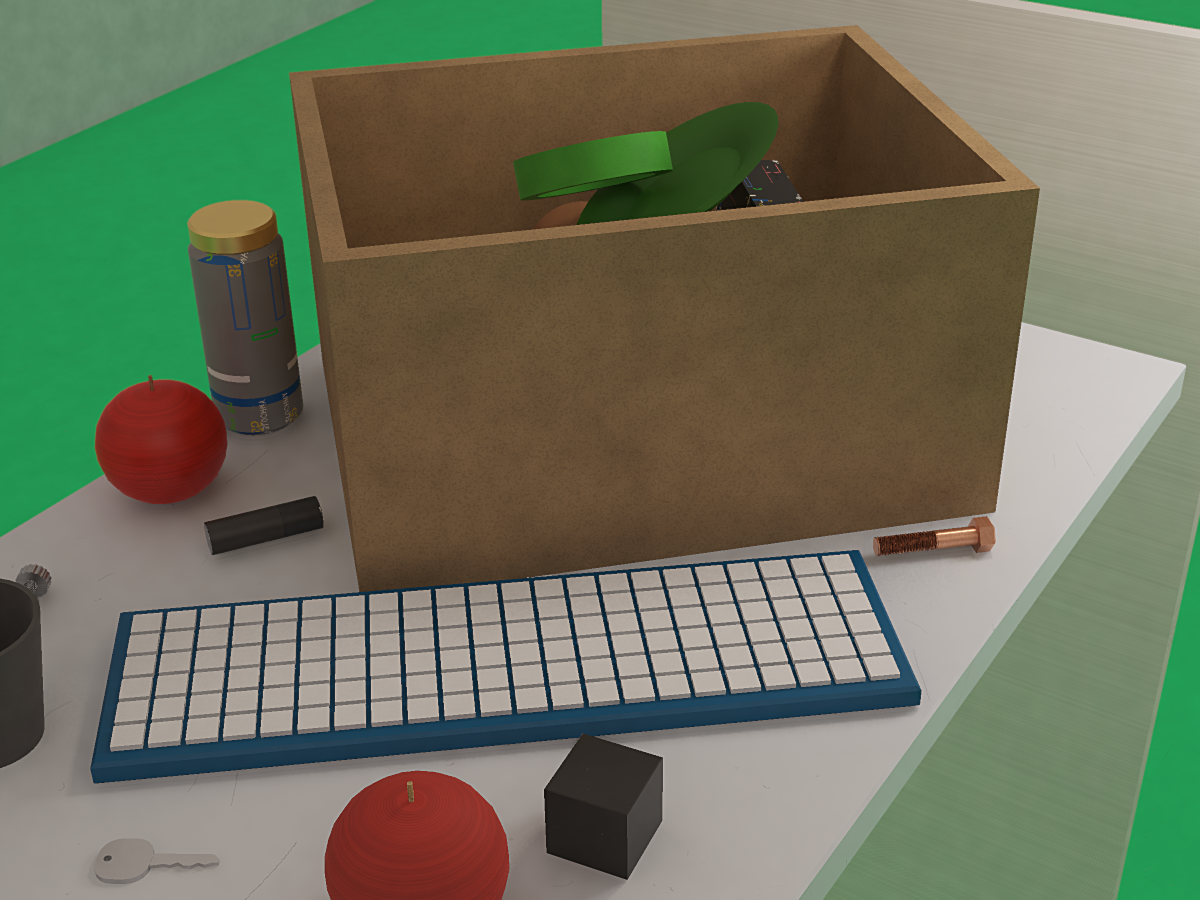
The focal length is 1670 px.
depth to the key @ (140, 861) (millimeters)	804
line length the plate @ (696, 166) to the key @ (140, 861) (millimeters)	547
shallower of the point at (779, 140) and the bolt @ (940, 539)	bolt @ (940, 539)
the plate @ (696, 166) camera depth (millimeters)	1074
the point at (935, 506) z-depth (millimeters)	1039
